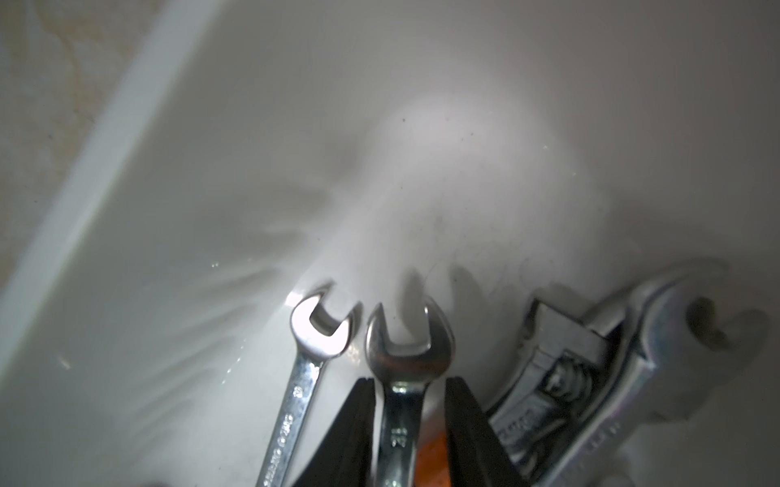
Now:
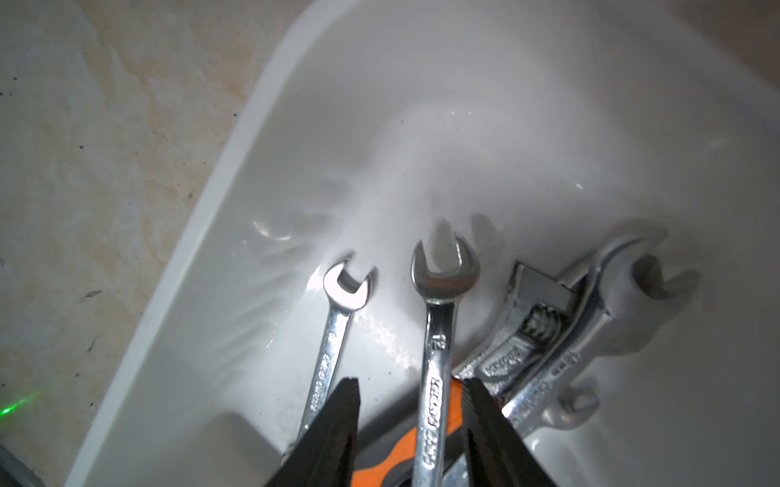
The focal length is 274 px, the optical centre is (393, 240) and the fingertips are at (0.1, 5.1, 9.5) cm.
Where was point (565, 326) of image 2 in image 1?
[597, 384]
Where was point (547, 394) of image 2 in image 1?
[576, 476]
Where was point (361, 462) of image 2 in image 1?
out of view
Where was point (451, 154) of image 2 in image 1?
[462, 166]
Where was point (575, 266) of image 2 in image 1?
[609, 303]
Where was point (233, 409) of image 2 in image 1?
[159, 480]
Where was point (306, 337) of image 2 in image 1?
[262, 388]
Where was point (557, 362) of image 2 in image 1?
[591, 434]
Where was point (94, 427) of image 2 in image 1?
out of view
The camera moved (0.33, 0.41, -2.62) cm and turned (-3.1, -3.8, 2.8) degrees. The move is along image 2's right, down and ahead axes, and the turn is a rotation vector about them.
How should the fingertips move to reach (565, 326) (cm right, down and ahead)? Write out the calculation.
In image 1: (597, 384)
Lens distortion: small
Without the rotation = (597, 384) rotated by (3.1, 3.8, -2.8) degrees = (628, 362)
Parallax in x = 628 − 565 = 63 px
Pixels from centre = 628 − 393 = 235 px
Depth = (focal length × move right − pixels from centre × move ahead) ÷ parallax = (274 × 0.33 − 235 × (-2.62)) ÷ 63 = (90.42 − (-615.7)) ÷ 63 = 706.12 ÷ 63 = 11.2 cm
Right of the camera ≈ 7.0 cm
Down from the camera ≈ 3.3 cm
Offset = (right, down, depth) − fingertips = (7.0, 3.3, 11.2) − (0.1, 5.1, 9.5) = (6.9, -1.8, 1.7) cm
If I closed now, would that point be between the fingertips? no
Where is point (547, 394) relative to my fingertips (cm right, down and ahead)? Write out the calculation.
In image 1: (576, 476)
Lens distortion: small
Without the rotation = (576, 476) rotated by (3.1, 3.8, -2.8) degrees = (606, 452)
Parallax in x = 606 − 547 = 59 px
Pixels from centre = 606 − 393 = 213 px
Depth = (focal length × move right − pixels from centre × move ahead) ÷ parallax = (274 × 0.33 − 213 × (-2.62)) ÷ 59 = (90.42 − (-558.06)) ÷ 59 = 648.48 ÷ 59 = 11.0 cm
Right of the camera ≈ 6.2 cm
Down from the camera ≈ 5.8 cm
Offset = (right, down, depth) − fingertips = (6.2, 5.8, 11.0) − (0.1, 5.1, 9.5) = (6.1, 0.7, 1.5) cm
If I closed now, would that point be between the fingertips? no
